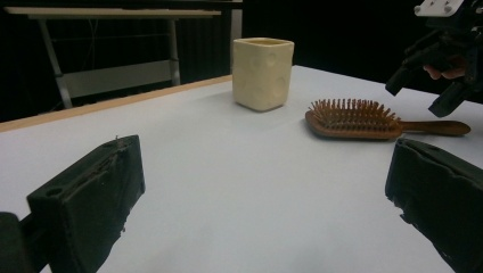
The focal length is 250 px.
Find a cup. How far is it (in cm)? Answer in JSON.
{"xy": [262, 54], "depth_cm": 37.1}
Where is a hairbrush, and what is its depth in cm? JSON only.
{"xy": [351, 118], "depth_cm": 35.3}
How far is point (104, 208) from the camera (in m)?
0.07
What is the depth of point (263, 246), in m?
0.18
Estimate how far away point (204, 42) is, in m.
2.28
